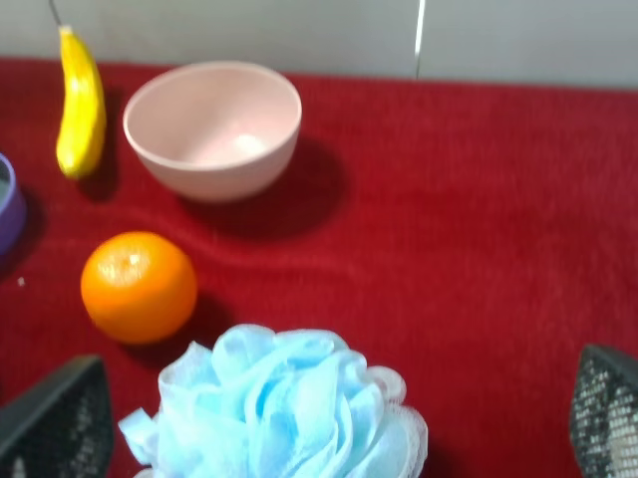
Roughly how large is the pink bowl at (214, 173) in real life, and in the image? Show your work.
Real size ≈ 14.1 cm
Edge pixels: (124, 131), (298, 131)
Size in pixels = 298 - 124 = 174 px
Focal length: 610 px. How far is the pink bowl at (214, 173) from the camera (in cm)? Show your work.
Depth = focal length × real size / size in pixels = 610 × 14.1 / 174 = 49.4 cm
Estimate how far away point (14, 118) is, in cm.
63.7
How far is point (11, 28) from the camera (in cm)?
73.1
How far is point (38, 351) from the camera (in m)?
0.441
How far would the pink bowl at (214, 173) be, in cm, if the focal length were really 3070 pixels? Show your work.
Depth = focal length × real size / size in pixels = 3070 × 14.1 / 174 = 248.8 cm
